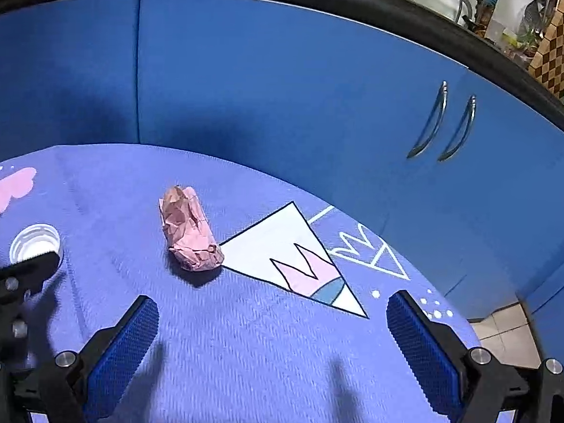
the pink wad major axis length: 5.1 cm
